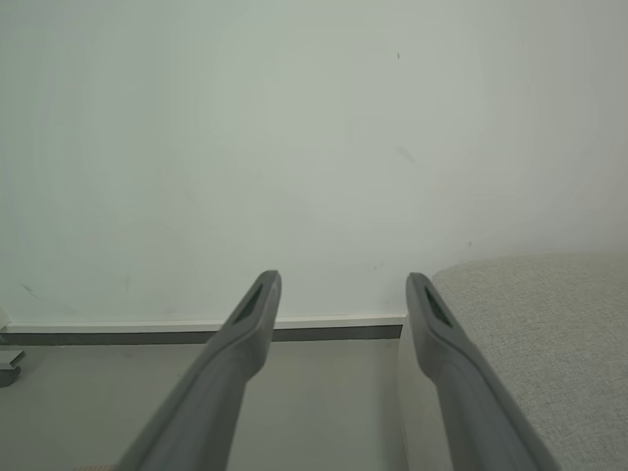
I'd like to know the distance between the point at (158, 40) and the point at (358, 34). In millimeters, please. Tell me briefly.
Estimated: 312 mm.
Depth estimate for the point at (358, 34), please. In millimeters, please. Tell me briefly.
Its depth is about 479 mm.
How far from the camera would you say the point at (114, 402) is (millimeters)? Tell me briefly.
Maybe 652 mm.
